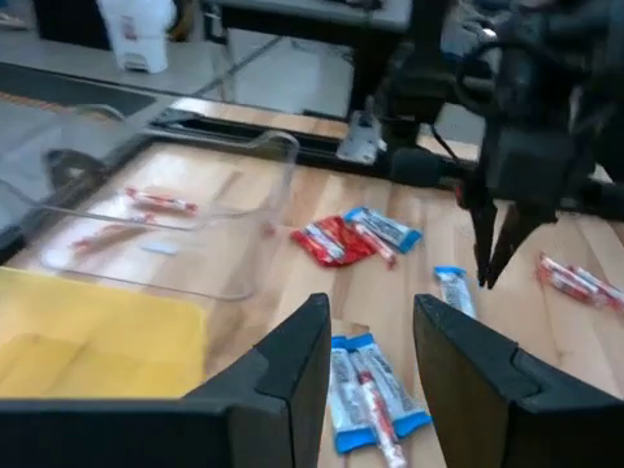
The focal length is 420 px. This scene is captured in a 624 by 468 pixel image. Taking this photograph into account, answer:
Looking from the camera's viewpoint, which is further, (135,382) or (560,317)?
(560,317)

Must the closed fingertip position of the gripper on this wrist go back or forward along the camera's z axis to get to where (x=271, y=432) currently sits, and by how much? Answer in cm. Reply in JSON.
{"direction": "back", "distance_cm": 6.0}

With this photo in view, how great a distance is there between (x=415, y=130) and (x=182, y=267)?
1.176 ft

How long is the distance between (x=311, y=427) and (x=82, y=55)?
447.8 centimetres

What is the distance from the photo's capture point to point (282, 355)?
72 millimetres

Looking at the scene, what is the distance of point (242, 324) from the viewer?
0.383m

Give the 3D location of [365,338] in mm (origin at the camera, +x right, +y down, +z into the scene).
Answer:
(48, 92, 367)

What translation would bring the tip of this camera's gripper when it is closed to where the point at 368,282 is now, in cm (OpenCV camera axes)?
(4.3, 3.1, 32.8)

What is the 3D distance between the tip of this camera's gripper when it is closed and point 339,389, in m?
0.234

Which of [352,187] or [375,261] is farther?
[352,187]

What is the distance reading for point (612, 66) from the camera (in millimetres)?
217

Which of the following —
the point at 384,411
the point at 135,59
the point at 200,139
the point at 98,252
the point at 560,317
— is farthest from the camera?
the point at 135,59

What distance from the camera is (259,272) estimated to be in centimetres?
44.0

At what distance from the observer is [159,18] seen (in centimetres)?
331.1

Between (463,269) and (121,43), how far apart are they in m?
3.762

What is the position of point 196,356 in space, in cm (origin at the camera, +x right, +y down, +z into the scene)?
(-8.2, 8.9, 30.7)

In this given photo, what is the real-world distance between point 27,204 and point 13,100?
10.375ft

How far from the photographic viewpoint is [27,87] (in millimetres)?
3089

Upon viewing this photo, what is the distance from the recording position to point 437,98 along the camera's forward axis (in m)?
0.528

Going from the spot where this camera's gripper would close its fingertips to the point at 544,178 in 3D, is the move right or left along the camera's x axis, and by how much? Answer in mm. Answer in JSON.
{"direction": "right", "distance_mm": 128}

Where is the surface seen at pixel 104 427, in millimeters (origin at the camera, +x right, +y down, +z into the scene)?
(-18, 16, 36)

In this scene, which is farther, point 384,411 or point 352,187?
point 352,187

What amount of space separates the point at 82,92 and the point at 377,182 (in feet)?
10.395

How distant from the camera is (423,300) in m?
0.101

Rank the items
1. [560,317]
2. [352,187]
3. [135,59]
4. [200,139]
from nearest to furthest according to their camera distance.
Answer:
[560,317] < [352,187] < [200,139] < [135,59]

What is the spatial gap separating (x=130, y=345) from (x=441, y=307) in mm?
316

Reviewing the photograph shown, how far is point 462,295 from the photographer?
1.381ft
